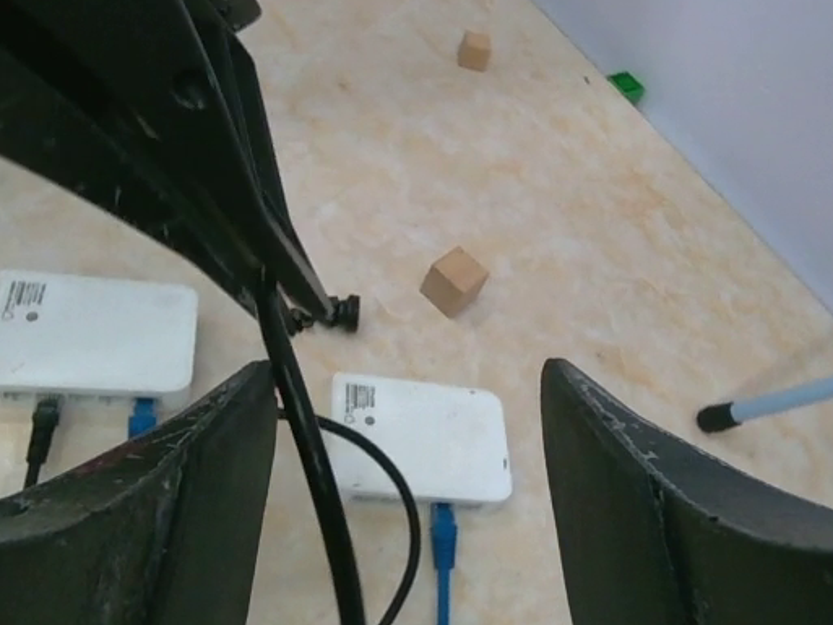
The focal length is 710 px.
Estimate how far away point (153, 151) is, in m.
0.143
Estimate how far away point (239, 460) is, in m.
0.111
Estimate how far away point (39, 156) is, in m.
0.131
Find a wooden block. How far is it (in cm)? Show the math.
Pixel: (455, 278)
Opposite edges: (434, 302), (473, 259)
Span in the image = sqrt((473 - 434)^2 + (302 - 259)^2) = 58 px
True span: about 3.9 cm
Distance from the camera = focal length * true span / span in the image = 710 * 3.9 / 58 = 47.7 cm
